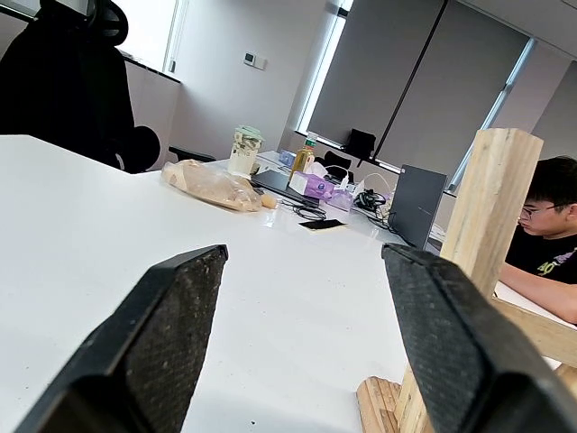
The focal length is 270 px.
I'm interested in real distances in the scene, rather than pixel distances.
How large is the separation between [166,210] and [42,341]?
0.934ft

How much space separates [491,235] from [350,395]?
18.1cm

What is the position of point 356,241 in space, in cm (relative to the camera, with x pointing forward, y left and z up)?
(70.5, -15.0, -1.8)

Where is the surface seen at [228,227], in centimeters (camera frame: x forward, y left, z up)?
(47.3, 12.1, 1.1)

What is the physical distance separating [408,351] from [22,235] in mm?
354

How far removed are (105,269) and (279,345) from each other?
0.609 feet

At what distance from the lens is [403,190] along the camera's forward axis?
3.224 feet

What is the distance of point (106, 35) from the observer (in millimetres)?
968

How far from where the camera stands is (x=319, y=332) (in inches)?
11.95

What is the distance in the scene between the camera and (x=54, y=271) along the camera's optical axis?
0.239m

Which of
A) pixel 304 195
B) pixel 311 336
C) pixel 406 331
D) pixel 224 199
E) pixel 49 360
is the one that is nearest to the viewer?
pixel 406 331

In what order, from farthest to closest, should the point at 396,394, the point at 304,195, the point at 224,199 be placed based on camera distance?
the point at 304,195 > the point at 224,199 > the point at 396,394

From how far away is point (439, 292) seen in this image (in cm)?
6.3

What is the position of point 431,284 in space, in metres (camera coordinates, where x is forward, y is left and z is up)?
(0.066, -0.032, -0.012)

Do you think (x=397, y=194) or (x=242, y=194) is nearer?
(x=242, y=194)

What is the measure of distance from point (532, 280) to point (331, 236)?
0.664 metres

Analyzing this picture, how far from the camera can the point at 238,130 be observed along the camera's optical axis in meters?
0.805

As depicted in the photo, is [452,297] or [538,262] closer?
[452,297]

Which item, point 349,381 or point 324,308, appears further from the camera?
point 324,308

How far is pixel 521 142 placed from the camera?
0.422ft

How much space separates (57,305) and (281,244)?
32.4 centimetres

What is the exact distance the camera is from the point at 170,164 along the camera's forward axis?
1.850ft

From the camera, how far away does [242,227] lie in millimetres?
497
